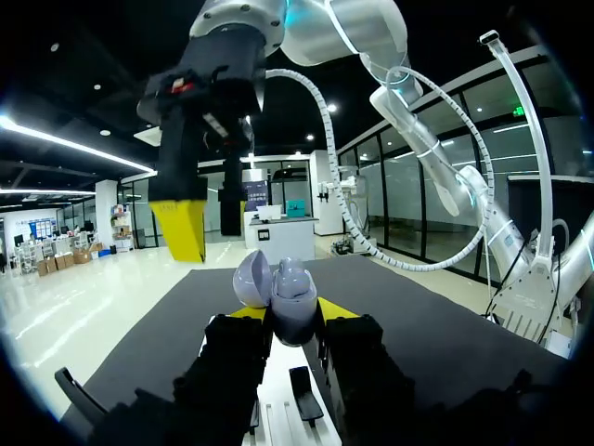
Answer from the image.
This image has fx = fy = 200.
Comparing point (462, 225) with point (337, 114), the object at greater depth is point (337, 114).
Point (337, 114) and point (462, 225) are 109.4 inches apart.
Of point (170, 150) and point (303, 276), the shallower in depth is point (170, 150).
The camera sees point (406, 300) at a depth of 14.0 inches.
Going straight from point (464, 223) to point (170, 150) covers 109.2 inches.
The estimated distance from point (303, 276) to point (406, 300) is 14.3 inches.
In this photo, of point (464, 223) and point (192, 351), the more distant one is point (464, 223).
